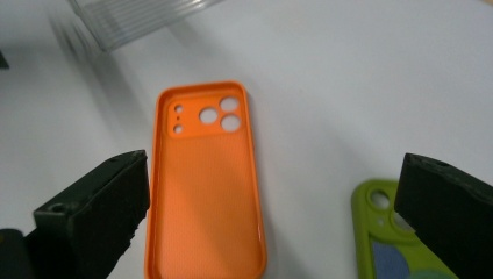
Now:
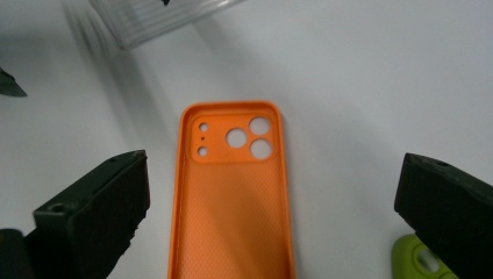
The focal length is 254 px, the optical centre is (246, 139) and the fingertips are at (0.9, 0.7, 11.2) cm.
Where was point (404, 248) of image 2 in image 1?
[359, 192]
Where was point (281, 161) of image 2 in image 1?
[248, 130]
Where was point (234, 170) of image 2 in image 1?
[206, 142]
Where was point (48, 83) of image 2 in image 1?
[35, 85]
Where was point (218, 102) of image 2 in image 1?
[190, 86]
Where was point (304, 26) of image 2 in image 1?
[267, 21]
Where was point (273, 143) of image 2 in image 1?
[241, 117]
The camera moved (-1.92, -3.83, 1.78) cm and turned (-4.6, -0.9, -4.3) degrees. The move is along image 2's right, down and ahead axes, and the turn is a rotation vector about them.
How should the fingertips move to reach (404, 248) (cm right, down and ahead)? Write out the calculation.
Match in image 1: (359, 192)
Lens distortion: small
Without the rotation = (359, 192) rotated by (4.6, 0.9, 4.3) degrees = (359, 180)
Shift in y = 180 − 248 = -68 px
Pixels from centre = 180 − 139 = 41 px
Depth = (focal length × move down − pixels from centre × move ahead) ÷ shift = (254 × (-3.83) − 41 × 1.78) ÷ (-68) = (-972.82 − 72.98) ÷ (-68) = -1045.8 ÷ (-68) = 15.4 cm
Right of the camera ≈ 9.7 cm
Down from the camera ≈ 6.7 cm
Offset = (right, down, depth) − fingertips = (9.7, 6.7, 15.4) − (0.9, 0.7, 11.2) = (8.8, 6.0, 4.2) cm
If I closed now, would that point be between the fingertips? no
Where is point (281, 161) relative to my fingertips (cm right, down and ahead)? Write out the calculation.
Match in image 1: (248, 130)
Lens distortion: small
Without the rotation = (248, 130) rotated by (4.6, 0.9, 4.3) degrees = (253, 110)
Shift in y = 110 − 161 = -51 px
Pixels from centre = 110 − 139 = -29 px
Depth = (focal length × move down − pixels from centre × move ahead) ÷ shift = (254 × (-3.83) − (-29) × 1.78) ÷ (-51) = (-972.82 − (-51.62)) ÷ (-51) = -921.2 ÷ (-51) = 18.1 cm
Right of the camera = (x − centre x) × depth ÷ focal length = (281 − 246) × 18.1 ÷ 254 = 2.5 cm
Down from the camera = (y − centre y) × depth ÷ focal length = (161 − 139) × 18.1 ÷ 254 = 1.6 cm
Offset = (right, down, depth) − fingertips = (2.5, 1.6, 18.1) − (0.9, 0.7, 11.2) = (1.6, 0.9, 6.9) cm
If I closed now, would that point be between the fingertips? no
